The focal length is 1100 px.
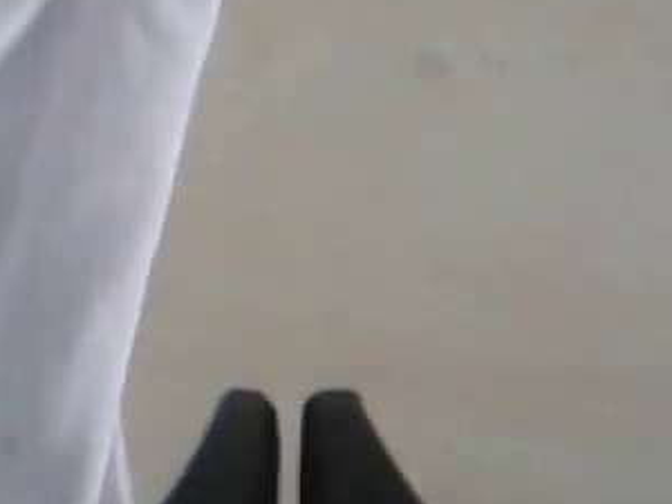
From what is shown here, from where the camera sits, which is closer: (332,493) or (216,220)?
(332,493)

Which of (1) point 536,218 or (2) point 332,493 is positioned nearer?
(2) point 332,493

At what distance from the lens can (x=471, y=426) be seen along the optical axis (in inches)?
10.23

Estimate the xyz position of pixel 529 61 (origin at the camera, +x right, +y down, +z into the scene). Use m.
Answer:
(0.044, -0.043, 0.249)

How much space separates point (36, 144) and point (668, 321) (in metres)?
0.153

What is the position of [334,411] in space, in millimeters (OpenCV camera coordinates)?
(0, 16, 112)

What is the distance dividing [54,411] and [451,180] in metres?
0.099

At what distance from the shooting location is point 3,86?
0.719ft

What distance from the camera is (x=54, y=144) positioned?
22.4cm

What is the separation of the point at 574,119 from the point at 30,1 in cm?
12.4

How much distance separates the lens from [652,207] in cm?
26.3

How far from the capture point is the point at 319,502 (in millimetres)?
93

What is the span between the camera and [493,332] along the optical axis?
0.845 ft

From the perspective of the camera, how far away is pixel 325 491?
0.310ft

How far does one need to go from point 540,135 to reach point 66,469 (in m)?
0.127

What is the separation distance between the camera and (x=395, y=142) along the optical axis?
24.4 cm

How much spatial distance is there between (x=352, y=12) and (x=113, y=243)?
7.1 centimetres

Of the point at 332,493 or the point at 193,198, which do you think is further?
the point at 193,198

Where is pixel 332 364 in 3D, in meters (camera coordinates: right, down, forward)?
(-0.001, 0.025, 0.248)

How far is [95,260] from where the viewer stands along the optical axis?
23.0 centimetres

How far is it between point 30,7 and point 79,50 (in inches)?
0.50
